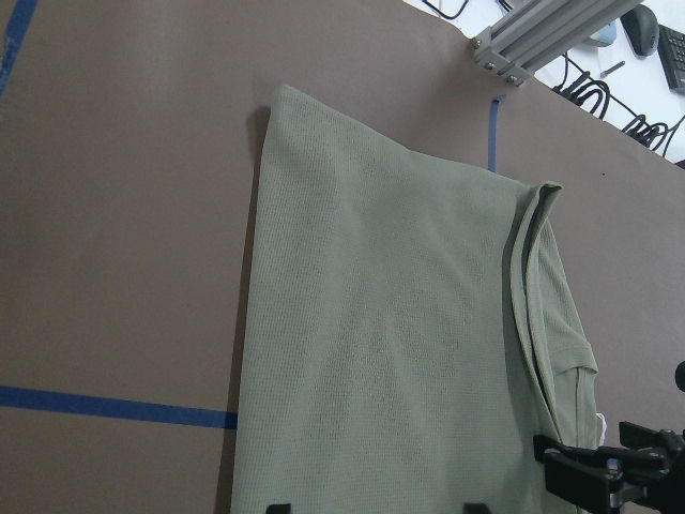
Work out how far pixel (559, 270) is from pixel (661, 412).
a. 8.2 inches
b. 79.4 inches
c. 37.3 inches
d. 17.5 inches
a
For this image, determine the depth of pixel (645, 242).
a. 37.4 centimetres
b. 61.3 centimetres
b
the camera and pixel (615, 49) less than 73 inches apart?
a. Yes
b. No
a
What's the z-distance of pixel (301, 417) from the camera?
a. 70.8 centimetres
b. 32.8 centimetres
b
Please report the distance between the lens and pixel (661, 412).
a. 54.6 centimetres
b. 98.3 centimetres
a
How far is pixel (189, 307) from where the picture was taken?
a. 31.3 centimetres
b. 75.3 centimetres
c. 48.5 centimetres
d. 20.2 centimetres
a
